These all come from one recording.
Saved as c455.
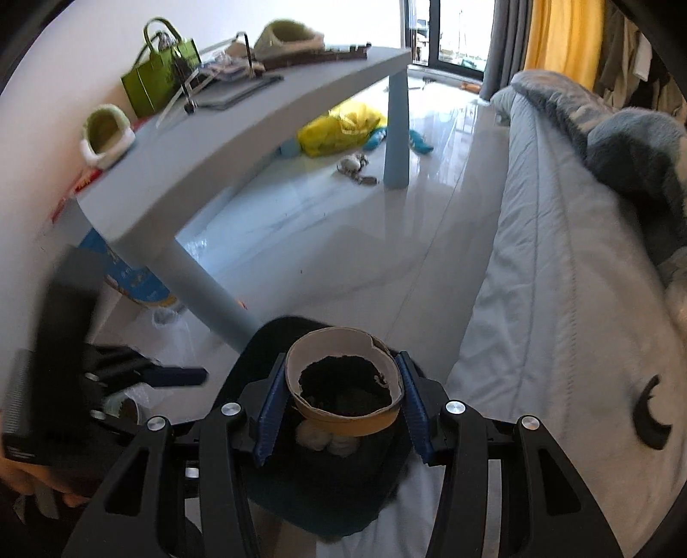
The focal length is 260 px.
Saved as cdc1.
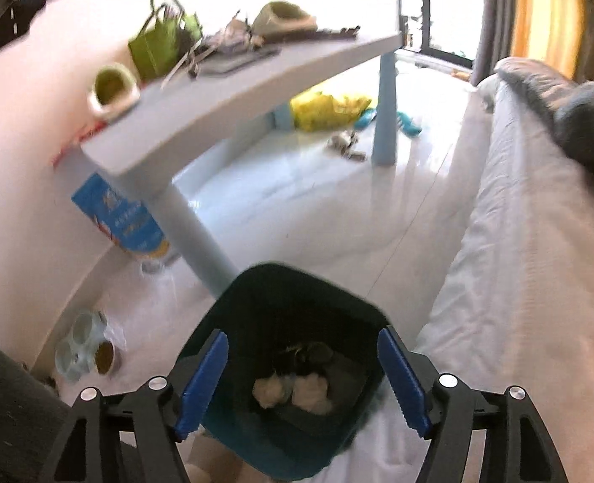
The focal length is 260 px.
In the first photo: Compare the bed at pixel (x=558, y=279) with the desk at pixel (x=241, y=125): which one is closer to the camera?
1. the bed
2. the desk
1
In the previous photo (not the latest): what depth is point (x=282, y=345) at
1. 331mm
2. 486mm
1
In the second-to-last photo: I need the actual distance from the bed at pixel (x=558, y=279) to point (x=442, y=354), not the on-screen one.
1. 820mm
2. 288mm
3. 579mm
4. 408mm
4
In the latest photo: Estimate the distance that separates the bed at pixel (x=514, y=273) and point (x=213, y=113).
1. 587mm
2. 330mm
2
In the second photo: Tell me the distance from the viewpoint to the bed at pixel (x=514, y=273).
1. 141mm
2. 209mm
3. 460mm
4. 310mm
1
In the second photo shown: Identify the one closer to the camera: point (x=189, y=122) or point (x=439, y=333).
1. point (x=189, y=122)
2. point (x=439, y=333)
2
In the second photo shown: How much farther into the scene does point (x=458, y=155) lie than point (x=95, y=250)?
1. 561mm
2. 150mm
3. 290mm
2
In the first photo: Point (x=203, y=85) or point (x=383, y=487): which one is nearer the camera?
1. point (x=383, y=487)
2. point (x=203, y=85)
1
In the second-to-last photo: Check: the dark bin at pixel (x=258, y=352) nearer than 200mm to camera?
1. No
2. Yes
1
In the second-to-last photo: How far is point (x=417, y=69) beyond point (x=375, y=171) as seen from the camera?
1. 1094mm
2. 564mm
2
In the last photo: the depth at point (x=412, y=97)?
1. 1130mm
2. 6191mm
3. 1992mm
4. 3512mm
1
